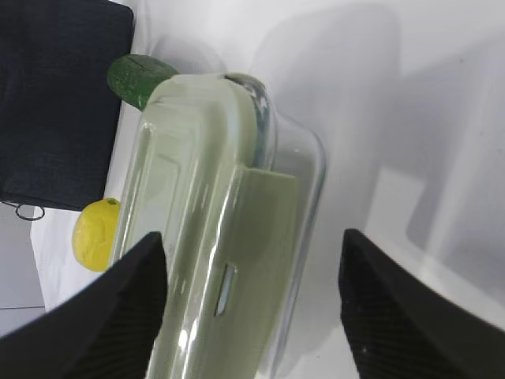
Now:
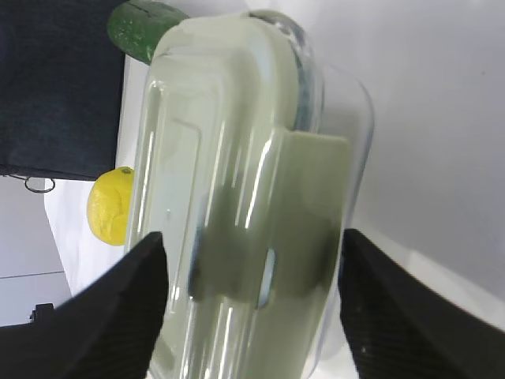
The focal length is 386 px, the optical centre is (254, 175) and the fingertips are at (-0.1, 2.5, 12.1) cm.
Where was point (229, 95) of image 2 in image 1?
[203, 138]
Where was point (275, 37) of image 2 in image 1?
[241, 95]
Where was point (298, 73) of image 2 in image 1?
[257, 122]
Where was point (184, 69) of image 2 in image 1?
[171, 114]
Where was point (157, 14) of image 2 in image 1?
[150, 69]
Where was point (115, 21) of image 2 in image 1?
[114, 71]
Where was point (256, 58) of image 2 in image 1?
[226, 110]
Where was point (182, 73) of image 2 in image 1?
[169, 118]
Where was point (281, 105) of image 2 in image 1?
[242, 147]
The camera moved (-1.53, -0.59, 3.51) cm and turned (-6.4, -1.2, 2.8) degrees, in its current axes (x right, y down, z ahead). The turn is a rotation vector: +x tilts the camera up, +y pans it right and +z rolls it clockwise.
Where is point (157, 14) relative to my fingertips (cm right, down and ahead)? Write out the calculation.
Match in image 1: (150, 69)
Lens distortion: small, but the parallax is too slight for a reliable depth
Estimated depth ~ 25.3 cm
Right of the camera ~ -6.3 cm
Down from the camera ~ -10.4 cm
From the fingertips = (right, down, depth) - fingertips = (-6.3, -10.4, 25.3) - (-0.1, 2.5, 12.1) = (-6.2, -12.9, 13.2) cm
Between the fingers? no
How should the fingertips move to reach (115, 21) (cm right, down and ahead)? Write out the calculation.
Match in image 1: (114, 71)
Lens distortion: small
Corrected for the turn = (114, 71) rotated by (6.4, 1.2, -2.8) degrees = (112, 31)
Disparity in y = 31 - 21 = 10 px
Pixels from centre = 31 - 175 = -144 px
Depth = (focal length * move down - pixels from centre * move ahead) / disparity = (386 * (-0.59) - (-144) * 3.51) / 10 = (-227.74 - (-505.44)) / 10 = 277.7 / 10 = 27.8 cm
Right of the camera ~ -9.9 cm
Down from the camera ~ -10.9 cm
From the fingertips = (right, down, depth) - fingertips = (-9.9, -10.9, 27.8) - (-0.1, 2.5, 12.1) = (-9.8, -13.4, 15.7) cm
Between the fingers? no
